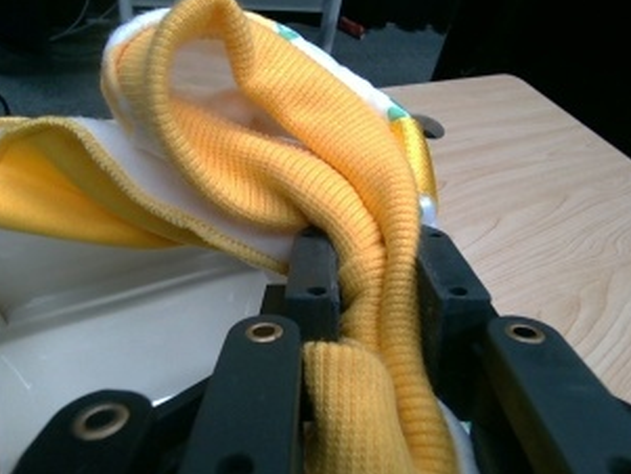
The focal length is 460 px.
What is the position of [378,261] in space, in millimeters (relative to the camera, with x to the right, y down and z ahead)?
(13, 5, 95)

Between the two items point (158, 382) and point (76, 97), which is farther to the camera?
point (76, 97)

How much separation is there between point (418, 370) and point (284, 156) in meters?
0.052

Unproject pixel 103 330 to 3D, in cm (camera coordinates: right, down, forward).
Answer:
(-12.9, 5.7, 27.9)

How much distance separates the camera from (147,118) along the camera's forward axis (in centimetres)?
9.2

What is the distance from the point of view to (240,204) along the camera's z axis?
0.330 ft

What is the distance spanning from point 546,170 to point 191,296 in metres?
0.417

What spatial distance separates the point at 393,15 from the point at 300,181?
2.636 m

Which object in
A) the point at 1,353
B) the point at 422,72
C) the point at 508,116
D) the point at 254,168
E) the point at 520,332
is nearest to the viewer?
the point at 520,332

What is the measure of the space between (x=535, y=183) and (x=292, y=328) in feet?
1.601

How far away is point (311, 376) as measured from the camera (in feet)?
0.239

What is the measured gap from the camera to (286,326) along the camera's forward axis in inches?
2.88

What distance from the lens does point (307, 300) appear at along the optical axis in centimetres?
7.8

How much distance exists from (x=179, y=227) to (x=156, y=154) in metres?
0.025

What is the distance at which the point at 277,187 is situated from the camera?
101 millimetres

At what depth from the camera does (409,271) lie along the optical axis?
9.1 centimetres

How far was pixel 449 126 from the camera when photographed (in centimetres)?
53.6

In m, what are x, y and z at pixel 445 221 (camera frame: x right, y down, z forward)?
(0.120, -0.014, 0.417)

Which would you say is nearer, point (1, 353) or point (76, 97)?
point (1, 353)

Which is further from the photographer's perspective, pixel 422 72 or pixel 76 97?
pixel 422 72

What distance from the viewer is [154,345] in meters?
0.280

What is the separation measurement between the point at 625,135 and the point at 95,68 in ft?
5.497

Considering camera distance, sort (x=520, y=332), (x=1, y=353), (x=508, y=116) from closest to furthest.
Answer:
(x=520, y=332), (x=1, y=353), (x=508, y=116)
